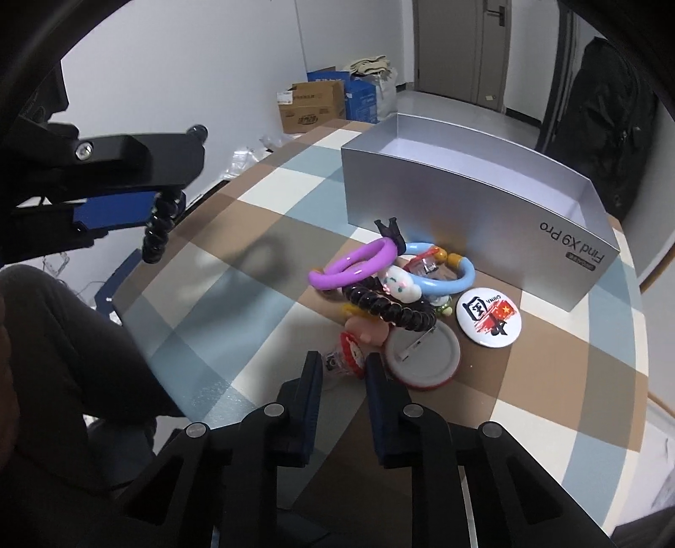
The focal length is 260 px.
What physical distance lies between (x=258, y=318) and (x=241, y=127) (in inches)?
42.67

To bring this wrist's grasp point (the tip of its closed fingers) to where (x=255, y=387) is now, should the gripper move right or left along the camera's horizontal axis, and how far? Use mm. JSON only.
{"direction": "left", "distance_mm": 48}

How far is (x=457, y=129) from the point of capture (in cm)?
16.9

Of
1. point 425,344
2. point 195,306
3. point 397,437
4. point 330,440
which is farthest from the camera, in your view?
point 195,306

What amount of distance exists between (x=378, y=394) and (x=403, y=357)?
0.042 metres

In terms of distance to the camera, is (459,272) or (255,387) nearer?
(255,387)

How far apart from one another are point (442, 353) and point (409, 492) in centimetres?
7.2

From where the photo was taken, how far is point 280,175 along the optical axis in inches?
9.55

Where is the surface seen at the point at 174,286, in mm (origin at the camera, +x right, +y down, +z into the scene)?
(-131, -5, 170)

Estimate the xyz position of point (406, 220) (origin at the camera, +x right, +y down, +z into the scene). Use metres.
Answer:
(0.040, -0.047, 0.161)

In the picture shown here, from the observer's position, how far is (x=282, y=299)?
0.156m

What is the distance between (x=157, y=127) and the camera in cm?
57.8

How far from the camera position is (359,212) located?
179 mm

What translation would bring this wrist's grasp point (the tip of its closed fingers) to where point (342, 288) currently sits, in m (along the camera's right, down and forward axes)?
(-0.002, -0.039, -0.008)

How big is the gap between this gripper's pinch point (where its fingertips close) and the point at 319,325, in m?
0.028

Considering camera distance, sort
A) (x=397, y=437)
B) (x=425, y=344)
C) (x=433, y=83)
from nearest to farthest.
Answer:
(x=397, y=437)
(x=425, y=344)
(x=433, y=83)

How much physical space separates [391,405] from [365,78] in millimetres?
1525

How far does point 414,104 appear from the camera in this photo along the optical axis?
1558 mm

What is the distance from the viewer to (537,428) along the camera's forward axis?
0.095 m

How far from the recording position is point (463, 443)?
6.4cm

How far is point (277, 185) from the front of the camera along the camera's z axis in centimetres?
23.3

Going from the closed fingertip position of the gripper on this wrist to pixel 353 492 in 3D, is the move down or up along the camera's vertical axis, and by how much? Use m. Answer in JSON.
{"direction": "down", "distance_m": 0.053}

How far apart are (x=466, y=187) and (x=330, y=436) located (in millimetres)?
143

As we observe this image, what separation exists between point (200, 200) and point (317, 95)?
2.095 feet

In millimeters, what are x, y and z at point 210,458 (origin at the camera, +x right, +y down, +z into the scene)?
(-40, 49, 58)

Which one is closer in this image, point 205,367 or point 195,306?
point 205,367

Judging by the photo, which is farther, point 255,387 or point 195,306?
point 195,306
